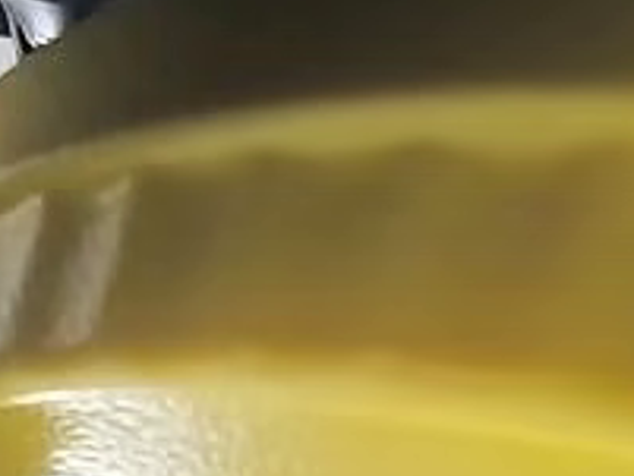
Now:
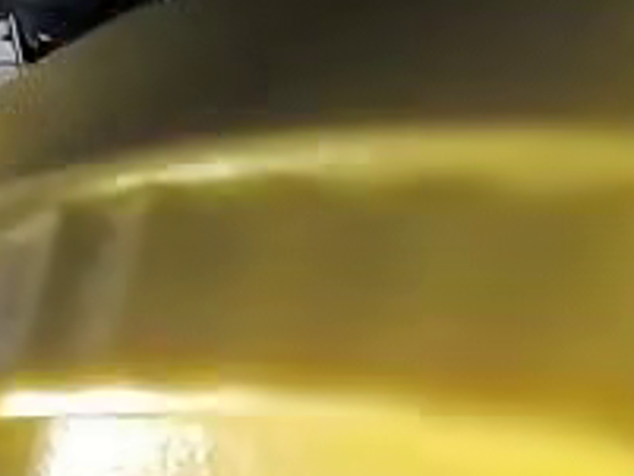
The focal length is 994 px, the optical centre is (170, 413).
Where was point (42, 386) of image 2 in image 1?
moved
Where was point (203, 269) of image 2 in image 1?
moved
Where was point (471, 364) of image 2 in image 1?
moved
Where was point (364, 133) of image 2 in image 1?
moved
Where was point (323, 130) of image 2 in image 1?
moved
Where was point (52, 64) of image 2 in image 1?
on the gripper
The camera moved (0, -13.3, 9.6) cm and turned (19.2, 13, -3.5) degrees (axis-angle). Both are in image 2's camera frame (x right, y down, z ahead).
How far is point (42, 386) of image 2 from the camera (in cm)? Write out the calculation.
In image 1: it moved, so can't triangulate
Depth ~ 7.3 cm
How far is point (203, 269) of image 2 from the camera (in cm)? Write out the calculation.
In image 1: it moved, so can't triangulate
Depth ~ 6.6 cm
